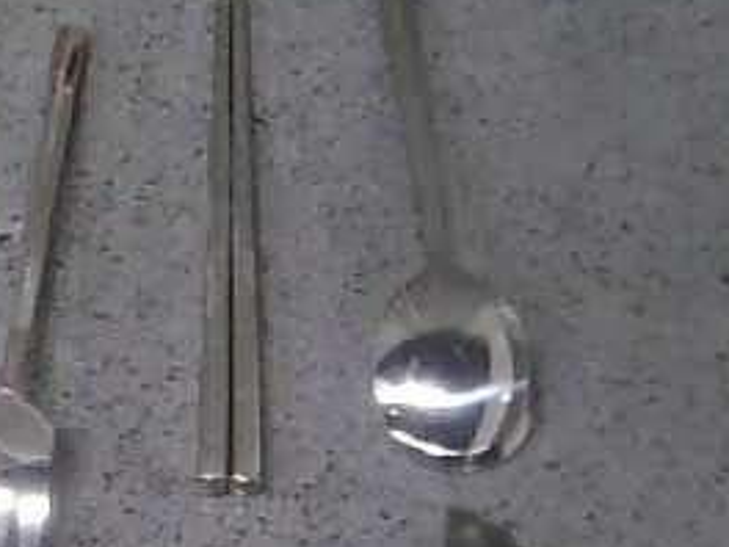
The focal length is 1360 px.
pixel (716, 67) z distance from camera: 39.6 centimeters
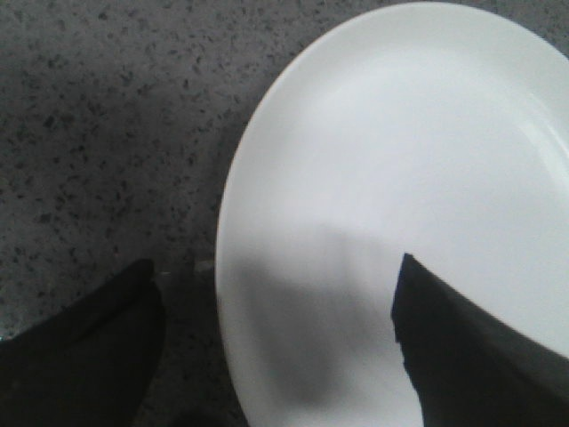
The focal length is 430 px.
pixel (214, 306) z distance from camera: 14.1 centimeters
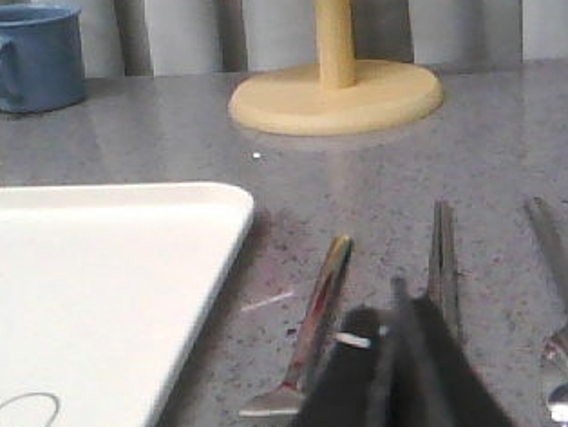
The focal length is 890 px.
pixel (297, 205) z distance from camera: 46.4 centimeters
